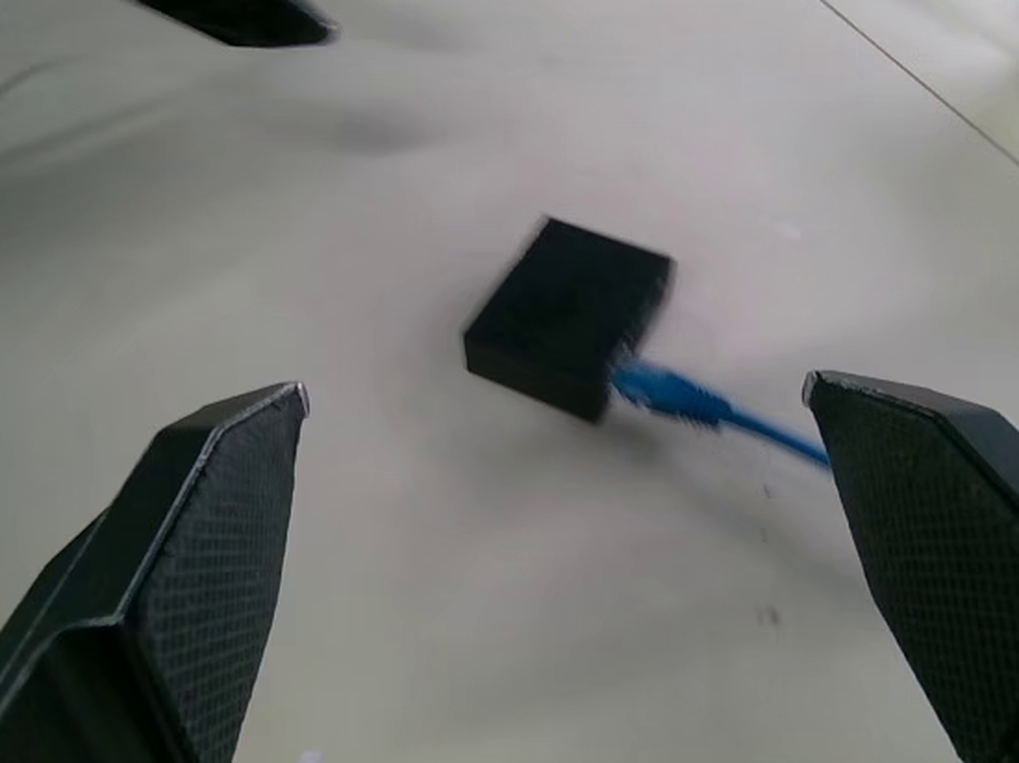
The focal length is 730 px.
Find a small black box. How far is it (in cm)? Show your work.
Position in the image: (571, 310)
Edges: (502, 281), (635, 348)
Size in pixels = sqrt((635 - 502)^2 + (348 - 281)^2) = 149 px
Actual size ≈ 4.2 cm
Distance from the camera = focal length * actual size / size in pixels = 730 * 4.2 / 149 = 20.6 cm
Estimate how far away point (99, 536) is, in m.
0.06
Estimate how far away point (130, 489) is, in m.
0.07
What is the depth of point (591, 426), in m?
0.20
